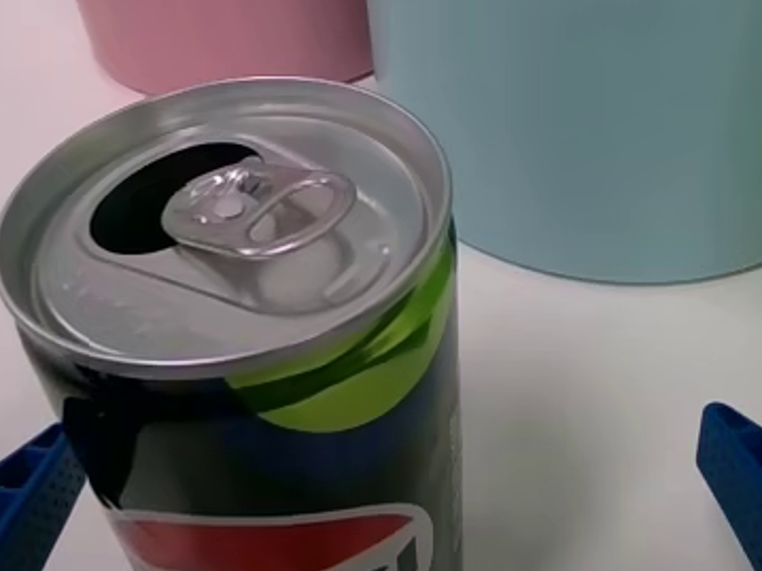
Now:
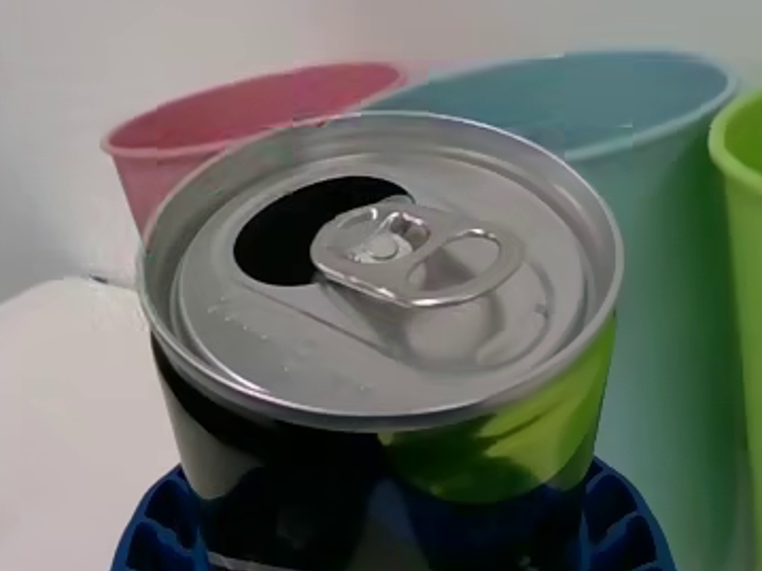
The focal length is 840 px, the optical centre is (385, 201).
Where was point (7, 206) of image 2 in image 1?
out of view
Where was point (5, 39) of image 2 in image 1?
out of view
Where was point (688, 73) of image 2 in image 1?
out of view
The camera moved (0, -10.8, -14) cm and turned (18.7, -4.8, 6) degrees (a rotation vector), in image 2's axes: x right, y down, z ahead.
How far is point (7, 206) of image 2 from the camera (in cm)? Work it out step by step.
In image 1: out of view, so can't triangulate
Estimated depth ≈ 91.2 cm
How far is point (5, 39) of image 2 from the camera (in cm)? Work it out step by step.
In image 1: out of view, so can't triangulate
Estimated depth ≈ 76.8 cm
